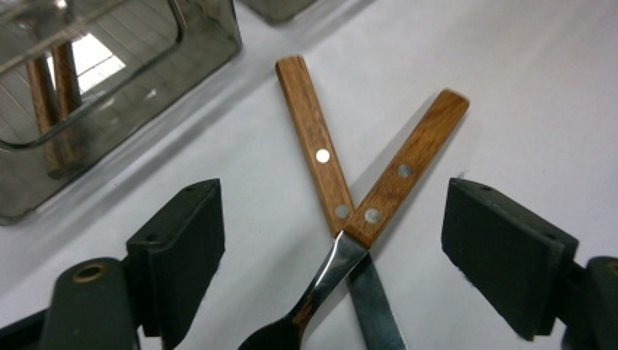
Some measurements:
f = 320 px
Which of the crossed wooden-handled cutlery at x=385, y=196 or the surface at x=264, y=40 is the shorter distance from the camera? The crossed wooden-handled cutlery at x=385, y=196
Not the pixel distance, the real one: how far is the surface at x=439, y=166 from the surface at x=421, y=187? About 1.5 centimeters
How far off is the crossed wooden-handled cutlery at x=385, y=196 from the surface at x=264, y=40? About 12.3 centimeters
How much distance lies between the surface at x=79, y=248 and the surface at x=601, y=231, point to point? About 23.5 centimeters
